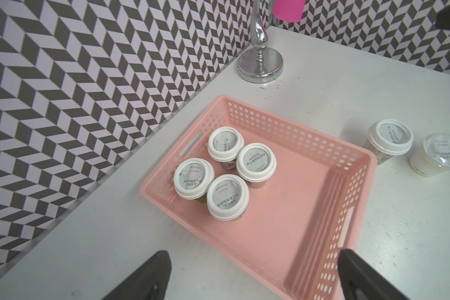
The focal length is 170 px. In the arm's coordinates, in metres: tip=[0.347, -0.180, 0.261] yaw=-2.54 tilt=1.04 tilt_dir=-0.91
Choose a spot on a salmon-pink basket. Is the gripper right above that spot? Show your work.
Salmon-pink basket: pixel (300, 222)
Where the gripper would land: (259, 267)
Error right in the picture ≈ 0.082 m
Error up in the picture ≈ 0.068 m
Picture right, in the arm's axes = (cos(yaw), sin(yaw)) = (cos(-2.54), sin(-2.54)) = (-0.824, -0.566)
Picture up, in the arm's axes = (-sin(yaw), cos(yaw)) = (0.566, -0.824)
Move = error right * picture right + error up * picture up = 0.082 * (-0.824, -0.566) + 0.068 * (0.566, -0.824) = (-0.029, -0.102) m
Goal = tip + move = (0.347, -0.180) + (-0.029, -0.102) = (0.318, -0.282) m
Length of the move = sqrt((-0.029)^2 + (-0.102)^2) = 0.106 m
Lined up (within 0.02 m)? 0.106 >= 0.02, so no
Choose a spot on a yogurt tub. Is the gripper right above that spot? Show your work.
Yogurt tub: pixel (194, 173)
Where the gripper would land: (259, 267)
Error right in the picture ≈ -0.109 m
Error up in the picture ≈ 0.135 m
Picture right, in the arm's axes = (cos(yaw), sin(yaw)) = (cos(-2.54), sin(-2.54)) = (-0.824, -0.566)
Picture up, in the arm's axes = (-sin(yaw), cos(yaw)) = (0.566, -0.824)
Move = error right * picture right + error up * picture up = -0.109 * (-0.824, -0.566) + 0.135 * (0.566, -0.824) = (0.166, -0.050) m
Goal = tip + move = (0.347, -0.180) + (0.166, -0.050) = (0.513, -0.230) m
Length of the move = sqrt(0.166^2 + (-0.050)^2) = 0.173 m
Lined up (within 0.02 m)? 0.173 >= 0.02, so no
